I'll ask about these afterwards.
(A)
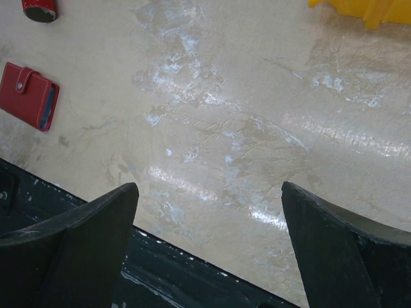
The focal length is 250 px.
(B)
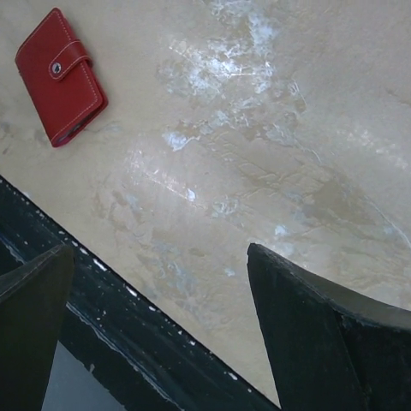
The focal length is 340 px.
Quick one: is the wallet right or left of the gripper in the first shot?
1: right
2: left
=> 2
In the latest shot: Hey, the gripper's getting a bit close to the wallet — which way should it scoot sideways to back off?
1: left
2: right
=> 2
